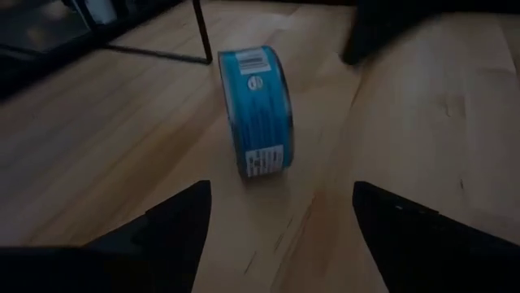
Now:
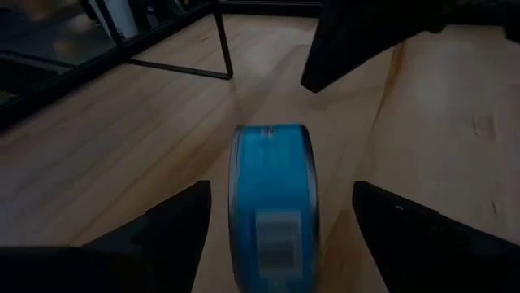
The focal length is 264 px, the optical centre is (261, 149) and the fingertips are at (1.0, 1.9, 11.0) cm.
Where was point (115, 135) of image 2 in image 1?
[91, 121]
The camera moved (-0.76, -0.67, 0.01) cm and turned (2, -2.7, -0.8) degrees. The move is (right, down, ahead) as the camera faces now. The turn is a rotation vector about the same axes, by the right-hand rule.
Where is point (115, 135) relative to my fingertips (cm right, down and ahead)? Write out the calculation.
Match in image 1: (91, 121)
Lens distortion: small
With the camera's turn undone = (91, 121) rotated by (-2, 2.7, 0.8) degrees = (109, 129)
Disparity in x = 109 - 115 = -6 px, too small to triangulate
Estimated depth ≈ 27.2 cm
Right of the camera ≈ -15.2 cm
Down from the camera ≈ -1.4 cm
Offset = (right, down, depth) - fingertips = (-15.2, -1.4, 27.2) - (1.0, 1.9, 11.0) = (-16.2, -3.3, 16.2) cm
Between the fingers? no
